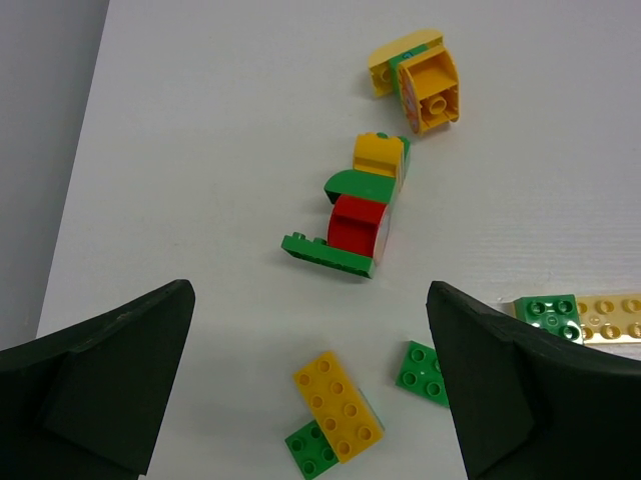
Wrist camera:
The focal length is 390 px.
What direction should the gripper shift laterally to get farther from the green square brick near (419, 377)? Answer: Left.
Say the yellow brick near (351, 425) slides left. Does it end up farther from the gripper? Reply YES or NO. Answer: NO.
